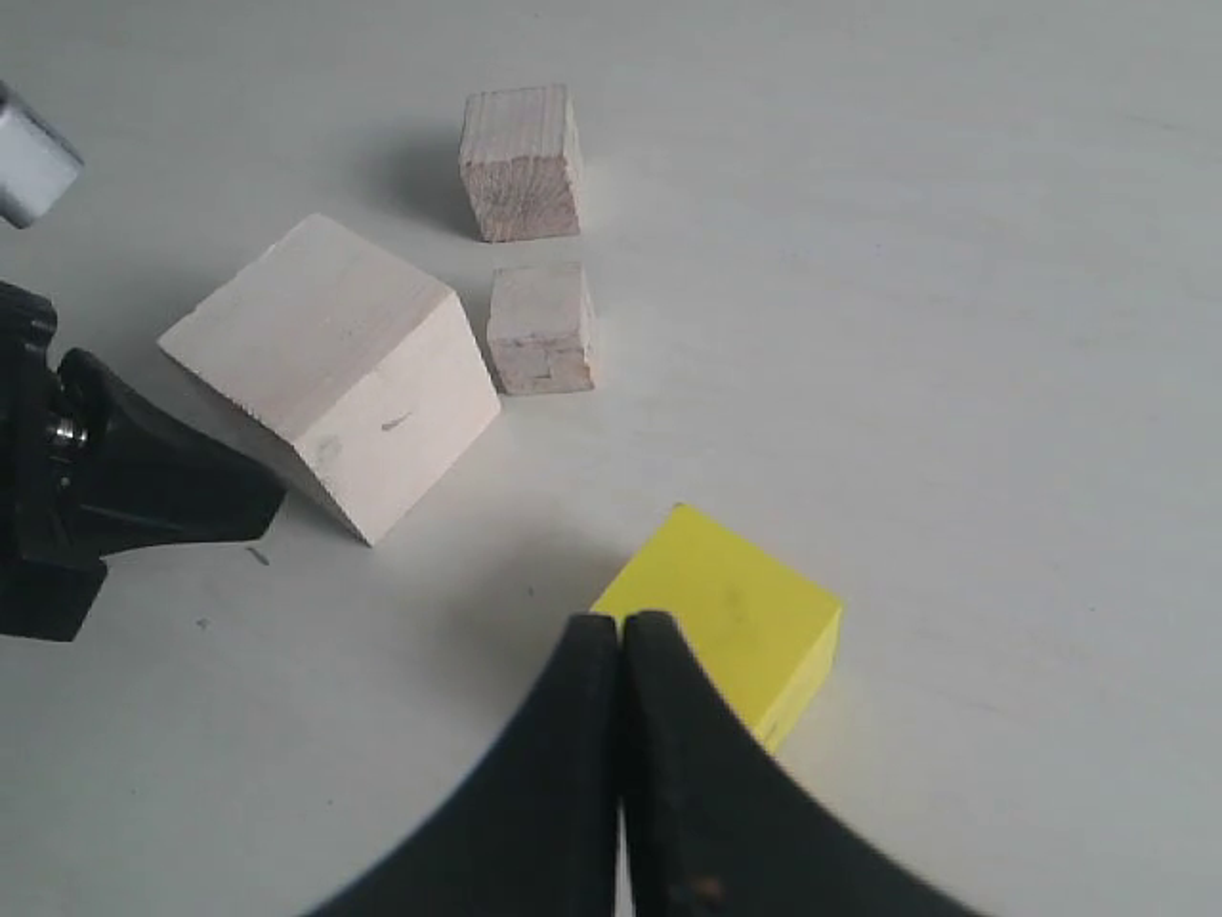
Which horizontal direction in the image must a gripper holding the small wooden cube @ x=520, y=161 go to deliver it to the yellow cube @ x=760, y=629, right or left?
right

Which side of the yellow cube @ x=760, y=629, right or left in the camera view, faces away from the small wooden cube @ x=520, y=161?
right

